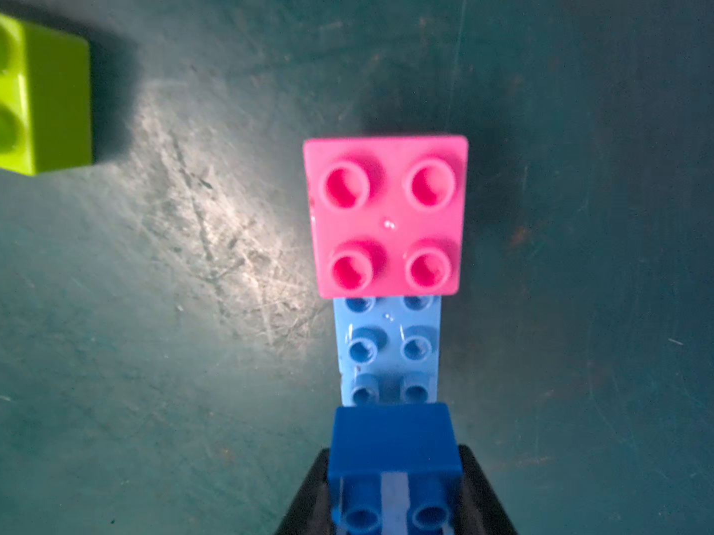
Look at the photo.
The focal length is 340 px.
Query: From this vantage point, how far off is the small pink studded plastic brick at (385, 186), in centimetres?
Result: Around 6.6 cm
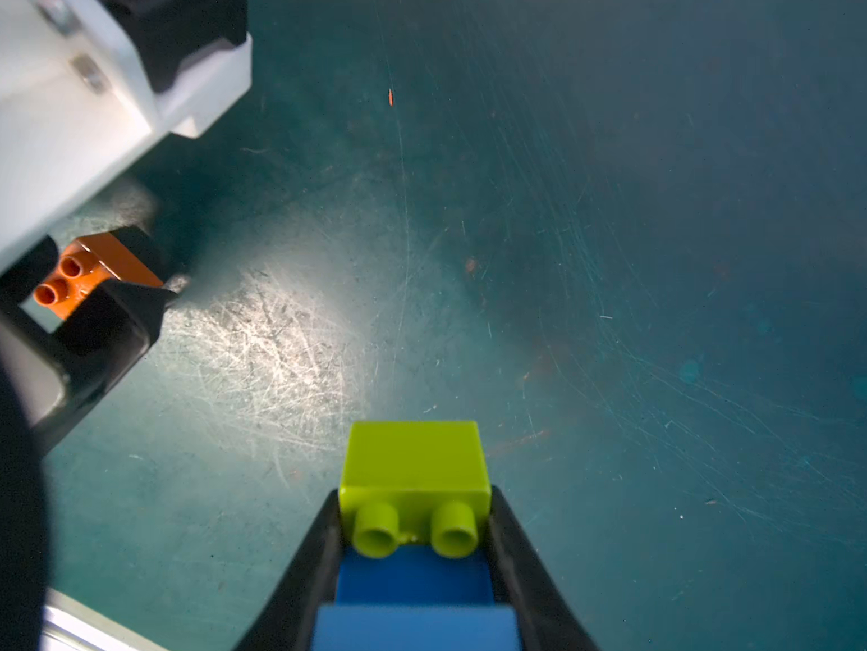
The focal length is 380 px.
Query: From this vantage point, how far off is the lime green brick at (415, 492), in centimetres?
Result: Around 7.9 cm
